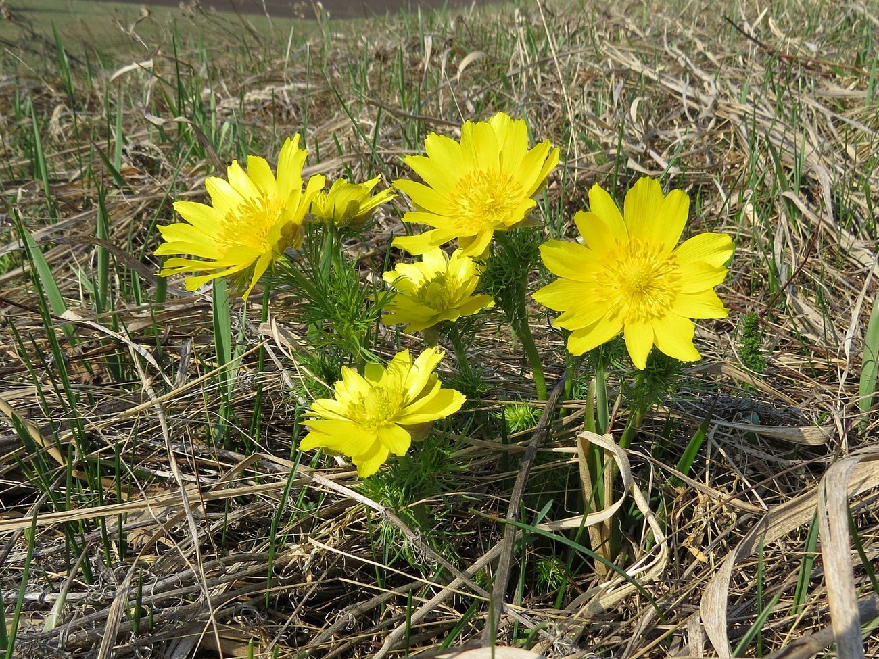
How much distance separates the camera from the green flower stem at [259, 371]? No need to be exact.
about 392 millimeters
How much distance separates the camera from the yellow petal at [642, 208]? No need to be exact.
about 292 millimeters
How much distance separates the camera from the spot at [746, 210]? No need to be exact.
about 493 millimeters
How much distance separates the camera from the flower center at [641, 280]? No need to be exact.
about 289 millimeters
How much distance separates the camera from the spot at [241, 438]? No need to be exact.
about 386 millimeters
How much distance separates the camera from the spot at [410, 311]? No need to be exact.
about 309 millimeters
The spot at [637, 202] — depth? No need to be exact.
about 290 millimeters
